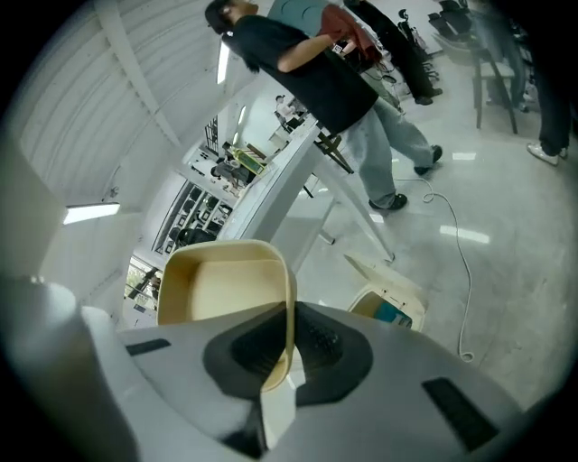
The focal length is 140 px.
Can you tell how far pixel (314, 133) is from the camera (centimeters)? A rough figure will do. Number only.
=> 28
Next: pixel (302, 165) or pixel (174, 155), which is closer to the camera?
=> pixel (302, 165)
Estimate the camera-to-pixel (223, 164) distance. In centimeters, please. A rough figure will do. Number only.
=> 218
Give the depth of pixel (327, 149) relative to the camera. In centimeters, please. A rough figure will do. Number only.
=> 128
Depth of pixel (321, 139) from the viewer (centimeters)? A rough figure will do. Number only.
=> 119
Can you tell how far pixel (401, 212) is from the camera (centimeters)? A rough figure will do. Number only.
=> 79
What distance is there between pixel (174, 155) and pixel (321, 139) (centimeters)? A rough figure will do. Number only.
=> 354
